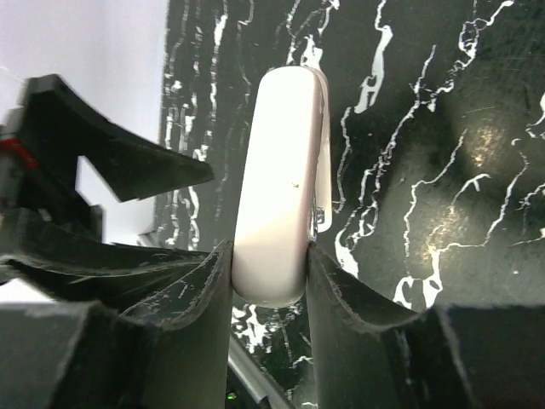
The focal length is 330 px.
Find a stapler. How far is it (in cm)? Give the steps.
Location: (277, 196)
Endpoints: (271, 307), (307, 67)
Span in pixels = √((307 - 271)² + (307 - 67)²) = 243 px
Real span ≈ 10.4 cm
Depth = focal length · real span / span in pixels = 330 · 10.4 / 243 = 14.1 cm
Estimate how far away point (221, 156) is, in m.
0.345
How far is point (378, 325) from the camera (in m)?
0.062
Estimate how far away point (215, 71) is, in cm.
32.8
